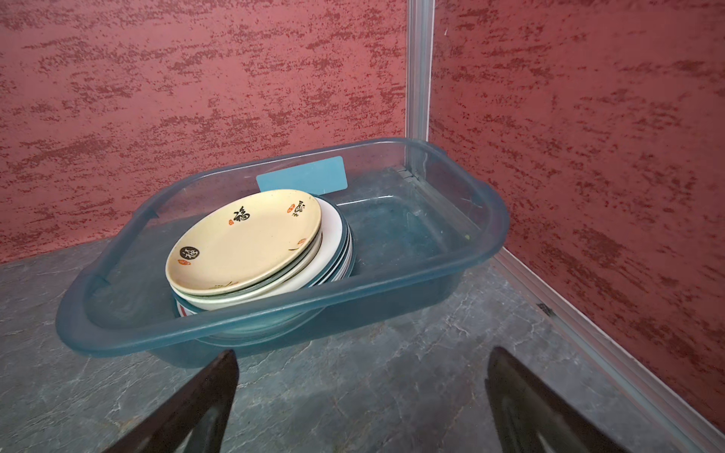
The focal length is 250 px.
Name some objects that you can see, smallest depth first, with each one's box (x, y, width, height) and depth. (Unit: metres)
ceramic plate: [171, 231, 153, 79], 0.204 m
ceramic plate: [166, 190, 155, 106], 0.275 m
ceramic plate: [179, 199, 170, 111], 0.275 m

